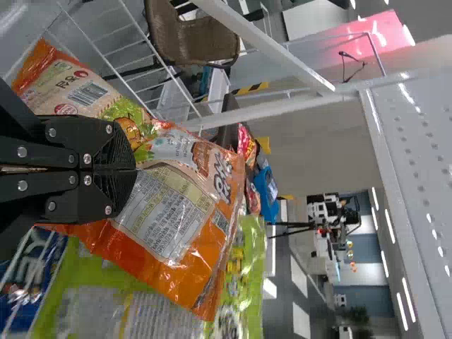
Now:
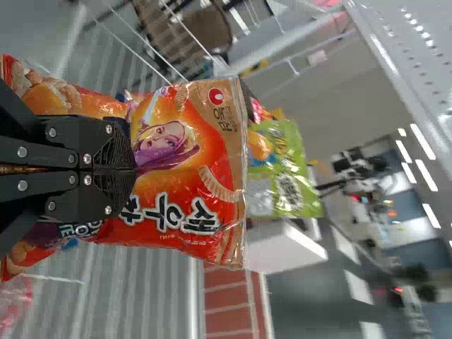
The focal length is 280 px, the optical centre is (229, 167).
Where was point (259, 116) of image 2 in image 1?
[242, 145]
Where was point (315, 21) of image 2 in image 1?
[320, 98]
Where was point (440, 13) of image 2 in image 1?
out of view
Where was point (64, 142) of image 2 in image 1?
on the gripper
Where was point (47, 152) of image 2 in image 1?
on the gripper
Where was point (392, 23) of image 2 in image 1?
[411, 142]
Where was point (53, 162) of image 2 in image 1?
on the gripper
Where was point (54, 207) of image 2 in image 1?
on the gripper
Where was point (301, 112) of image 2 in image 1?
[287, 145]
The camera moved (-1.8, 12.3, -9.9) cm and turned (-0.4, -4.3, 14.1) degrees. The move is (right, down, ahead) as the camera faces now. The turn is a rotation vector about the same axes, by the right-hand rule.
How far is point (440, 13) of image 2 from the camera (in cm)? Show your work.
Same point in image 1: out of view, so can't triangulate
Depth by eye ≈ 36.0 cm
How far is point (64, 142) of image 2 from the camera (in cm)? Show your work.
Same point in image 1: it moves with the camera, so can't triangulate
Depth by eye ≈ 11.2 cm
